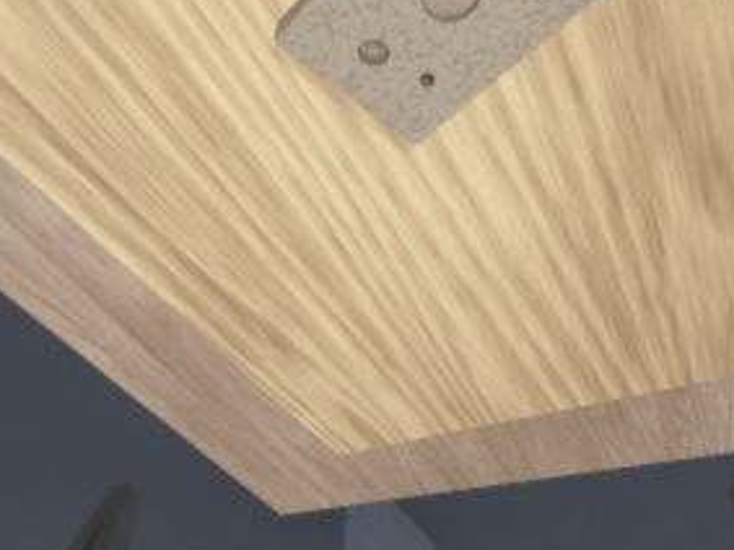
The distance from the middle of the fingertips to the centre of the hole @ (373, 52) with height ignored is 38 millimetres.
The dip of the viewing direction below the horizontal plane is 40°.
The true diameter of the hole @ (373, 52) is 12 millimetres.
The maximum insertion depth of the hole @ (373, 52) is 7 millimetres.
